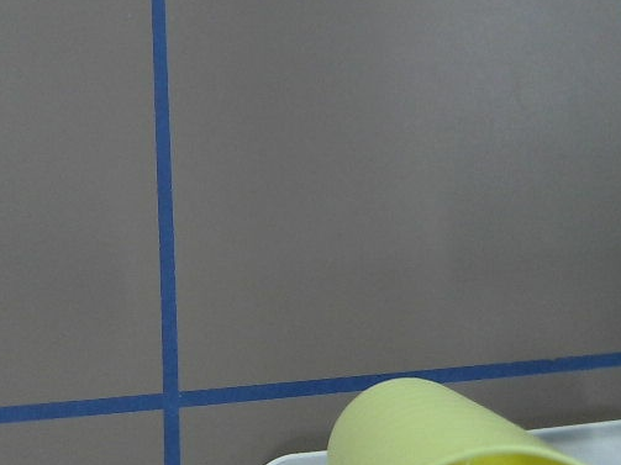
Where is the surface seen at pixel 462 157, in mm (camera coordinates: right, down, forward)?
(116, -58, 445)

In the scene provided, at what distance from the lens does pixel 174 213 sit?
15.70 inches

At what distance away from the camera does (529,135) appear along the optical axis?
45.9cm

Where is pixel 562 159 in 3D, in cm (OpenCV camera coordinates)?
(19.8, -5.7, 45.8)

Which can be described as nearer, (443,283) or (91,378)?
(91,378)

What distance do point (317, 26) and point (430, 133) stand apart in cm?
12.2

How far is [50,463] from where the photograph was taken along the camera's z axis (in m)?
0.346

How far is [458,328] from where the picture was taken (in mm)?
410

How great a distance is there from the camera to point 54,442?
0.350 metres

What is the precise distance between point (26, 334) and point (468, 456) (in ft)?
1.014

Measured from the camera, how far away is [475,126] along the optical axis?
454 mm

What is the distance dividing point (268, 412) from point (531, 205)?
0.250 meters

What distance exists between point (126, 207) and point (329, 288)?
0.496 feet

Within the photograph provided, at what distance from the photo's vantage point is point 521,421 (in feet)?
1.314

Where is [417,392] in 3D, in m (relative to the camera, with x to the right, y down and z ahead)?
(0.035, 0.053, 0.190)

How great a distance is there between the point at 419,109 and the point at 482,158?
62 millimetres

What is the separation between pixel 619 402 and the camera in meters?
0.414

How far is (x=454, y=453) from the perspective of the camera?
0.146 meters

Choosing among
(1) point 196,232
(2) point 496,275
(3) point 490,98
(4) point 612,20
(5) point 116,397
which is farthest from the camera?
(4) point 612,20

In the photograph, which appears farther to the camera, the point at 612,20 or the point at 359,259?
the point at 612,20

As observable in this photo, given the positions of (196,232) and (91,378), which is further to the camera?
(196,232)

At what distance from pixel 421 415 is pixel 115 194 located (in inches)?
11.56

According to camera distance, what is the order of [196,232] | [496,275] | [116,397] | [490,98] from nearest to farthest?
[116,397]
[196,232]
[496,275]
[490,98]
